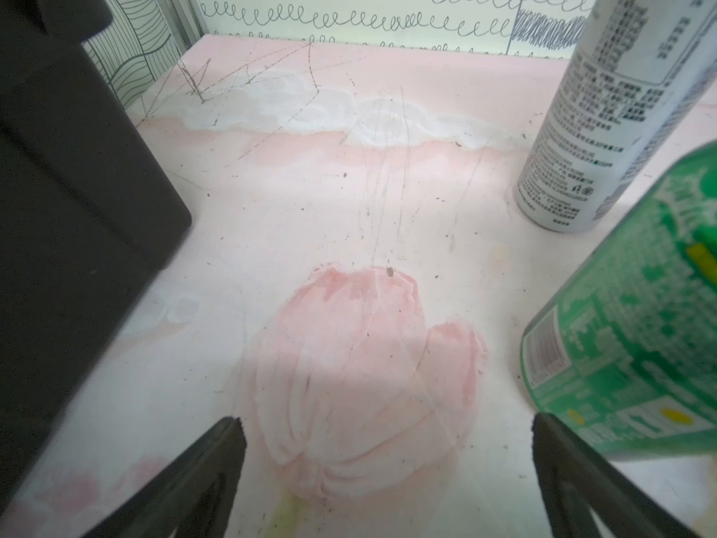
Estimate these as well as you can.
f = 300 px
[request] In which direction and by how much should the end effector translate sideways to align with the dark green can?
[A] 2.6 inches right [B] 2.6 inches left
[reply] [A] 2.6 inches right
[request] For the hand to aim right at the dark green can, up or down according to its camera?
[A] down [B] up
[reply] [B] up
